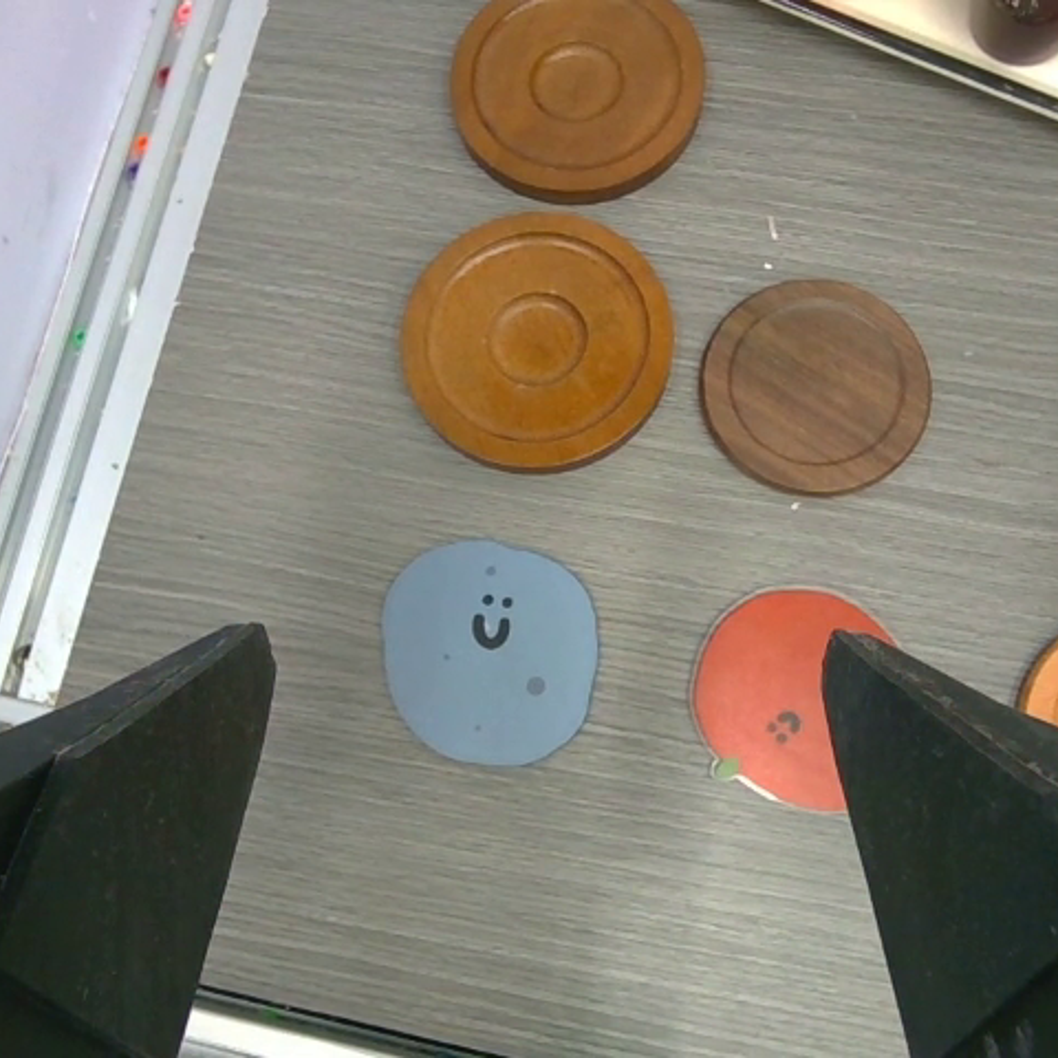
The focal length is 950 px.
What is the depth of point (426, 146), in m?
0.412
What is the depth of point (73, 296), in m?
0.448
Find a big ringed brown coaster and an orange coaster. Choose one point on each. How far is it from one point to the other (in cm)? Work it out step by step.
Big ringed brown coaster: at (538, 314), depth ≈ 38.5 cm
Orange coaster: at (759, 715), depth ≈ 35.1 cm
Offset across the image ≈ 17.6 cm
Depth offset = 38.5 - 35.1 = 3.4 cm
Distance = √(offset across the image² + depth offset²) = √(17.6² + 3.4²) = 17.9 cm
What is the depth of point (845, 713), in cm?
13.8
